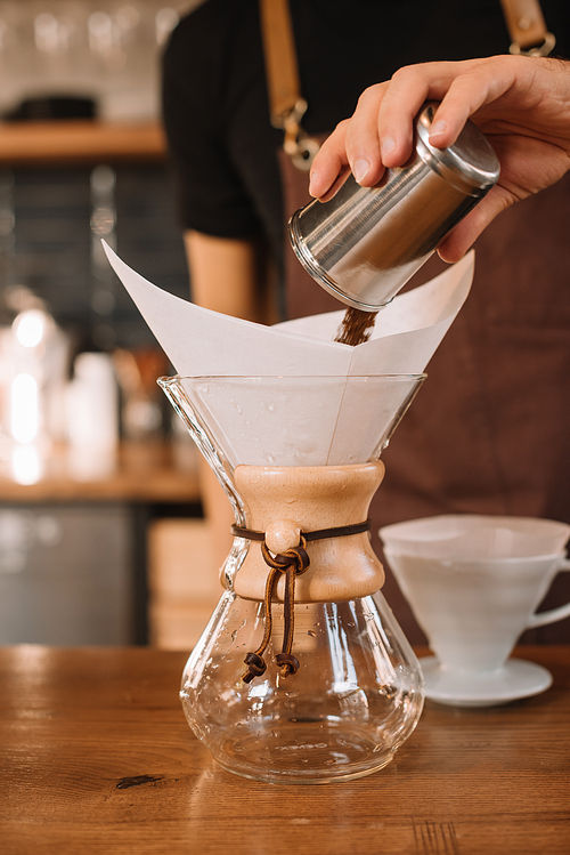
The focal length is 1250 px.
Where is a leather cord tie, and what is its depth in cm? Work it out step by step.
Position in the image: (291, 571)
Endpoints: (250, 682), (304, 532)
Size in pixels = √((304 − 250)² + (682 − 532)²) = 159 px
True size ≈ 8.3 cm
Distance = focal length × true size / size in pixels = 1250 × 8.3 / 159 = 65.3 cm
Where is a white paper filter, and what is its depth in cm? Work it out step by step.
Position in the image: (299, 356)
Endpoints: (179, 370), (425, 363)
Size in pixels = √((425 − 179)² + (370 − 363)²) = 246 px
True size ≈ 13.2 cm
Distance = focal length × true size / size in pixels = 1250 × 13.2 / 246 = 67.1 cm
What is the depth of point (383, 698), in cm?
67.9
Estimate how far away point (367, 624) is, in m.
0.686
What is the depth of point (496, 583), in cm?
78.8
